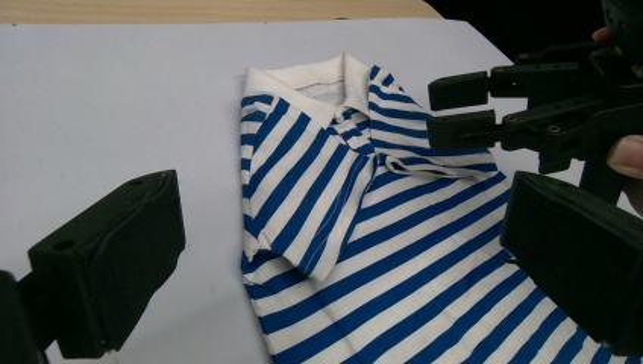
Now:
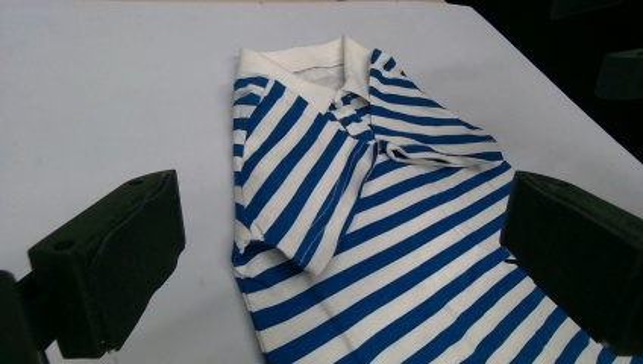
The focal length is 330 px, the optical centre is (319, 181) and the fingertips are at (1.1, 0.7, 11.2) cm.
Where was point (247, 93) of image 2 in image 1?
[254, 110]
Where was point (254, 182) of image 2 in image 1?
[260, 194]
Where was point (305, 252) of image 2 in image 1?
[310, 260]
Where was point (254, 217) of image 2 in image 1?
[261, 227]
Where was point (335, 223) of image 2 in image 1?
[338, 233]
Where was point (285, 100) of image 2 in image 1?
[289, 117]
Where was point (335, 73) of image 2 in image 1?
[336, 89]
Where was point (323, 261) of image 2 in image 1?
[327, 269]
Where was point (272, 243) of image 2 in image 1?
[278, 252]
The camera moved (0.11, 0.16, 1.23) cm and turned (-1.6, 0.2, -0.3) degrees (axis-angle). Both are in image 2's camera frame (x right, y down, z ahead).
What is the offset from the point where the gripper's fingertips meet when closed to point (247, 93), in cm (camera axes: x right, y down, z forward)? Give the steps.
Match in image 1: (254, 110)
Lens distortion: small
With the camera's turn undone = (254, 110) rotated by (1.6, -0.2, 0.3) degrees = (253, 100)
Disparity in y = 100 − 93 = 7 px, too small to triangulate
Depth by eye ≈ 21.8 cm
Right of the camera = (x − centre x) × depth / focal length = (247 − 319) × 21.8 / 330 = -4.8 cm
Down from the camera = (y − centre y) × depth / focal length = (93 − 181) × 21.8 / 330 = -5.8 cm
From the fingertips = (right, down, depth) − fingertips = (-4.8, -5.8, 21.8) − (1.1, 0.7, 11.2) = (-5.9, -6.5, 10.6) cm
Between the fingers? no
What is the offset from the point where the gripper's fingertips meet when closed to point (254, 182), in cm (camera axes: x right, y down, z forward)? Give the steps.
Match in image 1: (260, 194)
Lens distortion: small
With the camera's turn undone = (260, 194) rotated by (1.6, -0.2, 0.3) degrees = (259, 184)
Disparity in x = 259 − 254 = 5 px, too small to triangulate
Depth by eye ≈ 19.0 cm
Right of the camera = (x − centre x) × depth / focal length = (254 − 319) × 19.0 / 330 = -3.7 cm
Down from the camera = (y − centre y) × depth / focal length = (182 − 181) × 19.0 / 330 = 0.1 cm
From the fingertips = (right, down, depth) − fingertips = (-3.7, 0.1, 19.0) − (1.1, 0.7, 11.2) = (-4.8, -0.6, 7.8) cm
Between the fingers? no
